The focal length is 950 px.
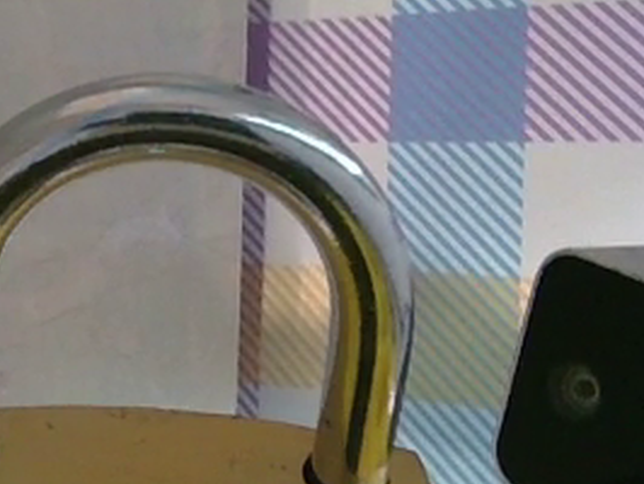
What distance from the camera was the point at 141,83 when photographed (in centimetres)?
7.1

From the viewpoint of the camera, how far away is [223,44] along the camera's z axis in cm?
58.2

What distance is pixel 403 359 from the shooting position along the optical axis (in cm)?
8.1

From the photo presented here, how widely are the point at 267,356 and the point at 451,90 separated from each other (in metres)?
0.227

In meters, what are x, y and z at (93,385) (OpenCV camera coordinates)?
(-0.109, 0.069, 0.446)

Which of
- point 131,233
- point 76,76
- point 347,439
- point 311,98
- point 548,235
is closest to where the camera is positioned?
point 347,439

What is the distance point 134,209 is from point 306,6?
10.79 inches

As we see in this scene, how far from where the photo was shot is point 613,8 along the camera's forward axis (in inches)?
25.01

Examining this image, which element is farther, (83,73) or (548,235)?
(548,235)

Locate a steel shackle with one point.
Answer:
(158, 151)

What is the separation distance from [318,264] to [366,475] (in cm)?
60.9

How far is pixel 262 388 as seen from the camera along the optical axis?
70.5 centimetres

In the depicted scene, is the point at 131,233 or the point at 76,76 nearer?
the point at 76,76

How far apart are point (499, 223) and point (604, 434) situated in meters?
0.500

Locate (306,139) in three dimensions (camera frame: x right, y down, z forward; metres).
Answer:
(-0.001, -0.008, 0.074)

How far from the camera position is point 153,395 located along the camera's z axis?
20.03 inches

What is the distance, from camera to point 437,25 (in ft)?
2.186

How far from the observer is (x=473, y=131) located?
26.03 inches
